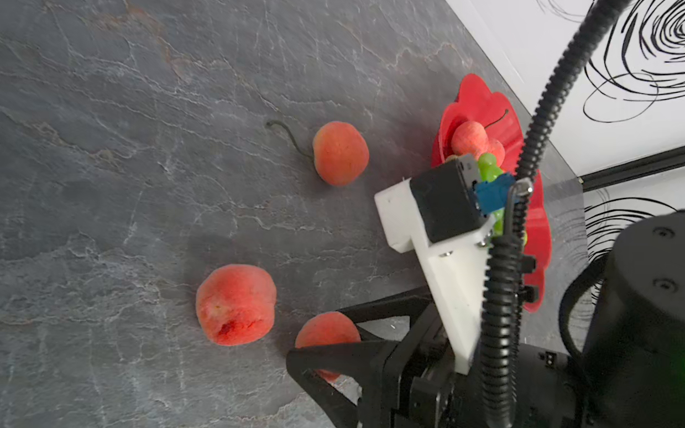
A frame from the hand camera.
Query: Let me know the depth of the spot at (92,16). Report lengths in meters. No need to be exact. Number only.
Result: 0.22
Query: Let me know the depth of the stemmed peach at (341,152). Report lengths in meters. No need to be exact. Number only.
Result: 0.27
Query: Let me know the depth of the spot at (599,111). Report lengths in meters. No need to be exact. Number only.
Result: 0.69
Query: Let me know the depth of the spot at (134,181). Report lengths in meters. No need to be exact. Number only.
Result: 0.21
